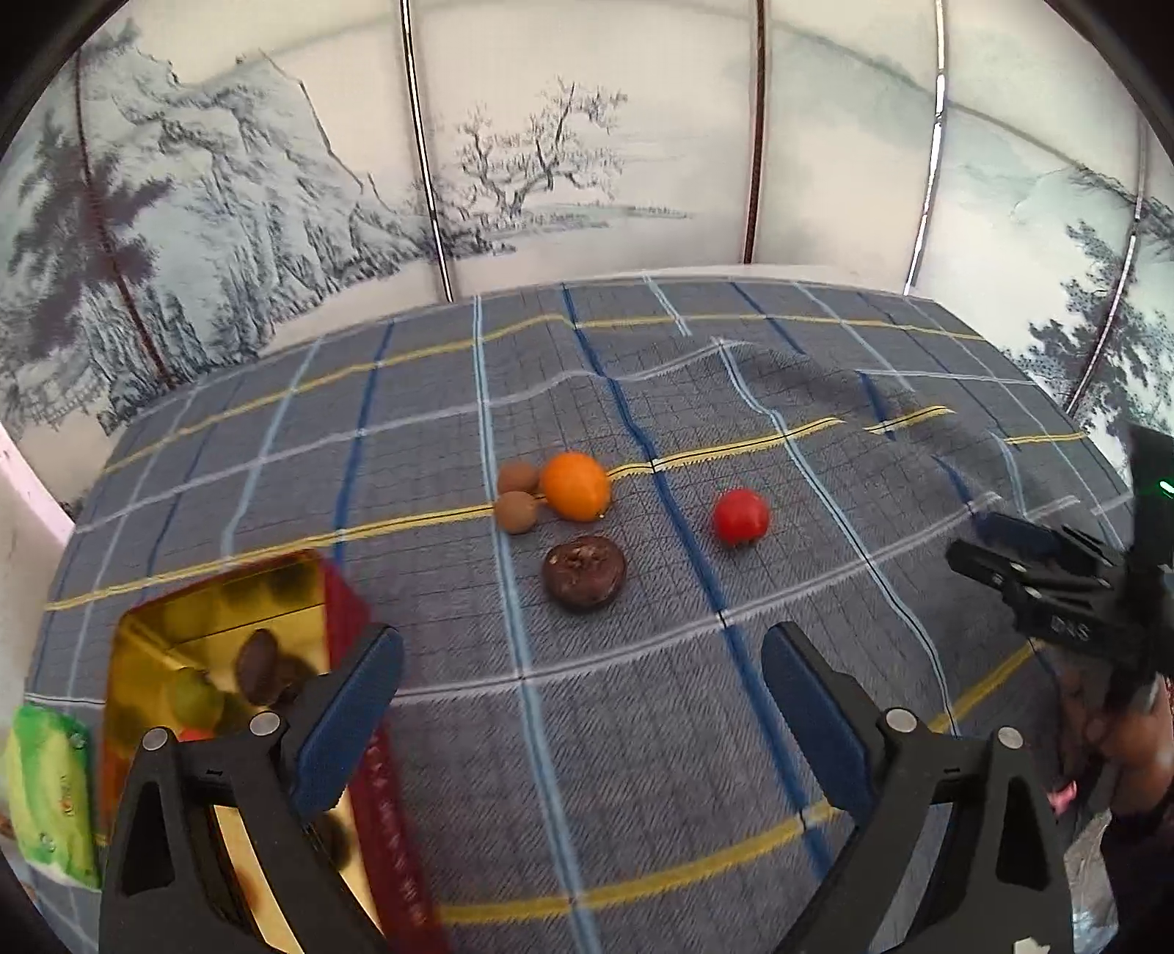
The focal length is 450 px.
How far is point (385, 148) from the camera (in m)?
0.42
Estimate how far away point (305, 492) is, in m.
0.29
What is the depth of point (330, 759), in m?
0.06
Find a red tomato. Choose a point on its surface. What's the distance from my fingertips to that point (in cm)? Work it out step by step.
Where the fingertips would meet: pixel (583, 616), depth: about 13.1 cm
Red tomato: pixel (739, 511), depth: about 23.3 cm
Forward = object depth - fingertip depth = 23.3 - 13.1 = 10.2 cm
Right of the fingertips: about 8.3 cm
Down from the fingertips: about -2.8 cm
Total distance = sqrt(forward^2 + right^2 + down^2) = sqrt(10.2^2 + 8.3^2 + (-2.8)^2) = 13.4 cm
